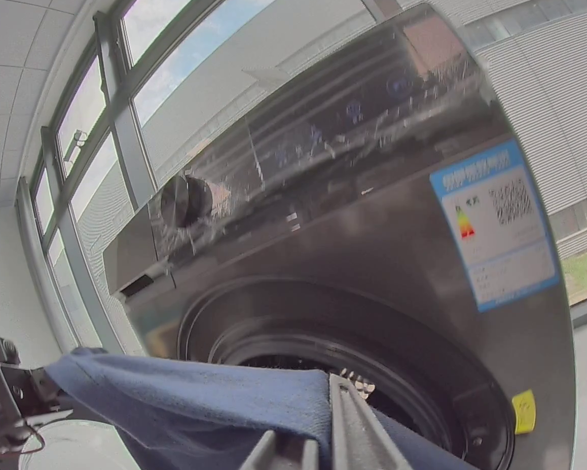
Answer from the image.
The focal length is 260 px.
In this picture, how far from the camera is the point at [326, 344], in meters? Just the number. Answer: 0.241
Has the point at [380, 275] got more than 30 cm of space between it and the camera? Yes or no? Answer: No
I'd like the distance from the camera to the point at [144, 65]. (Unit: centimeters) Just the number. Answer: 128.9
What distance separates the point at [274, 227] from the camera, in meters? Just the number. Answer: 0.231
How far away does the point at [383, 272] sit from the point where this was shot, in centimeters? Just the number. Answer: 19.7
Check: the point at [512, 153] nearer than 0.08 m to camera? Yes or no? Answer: No
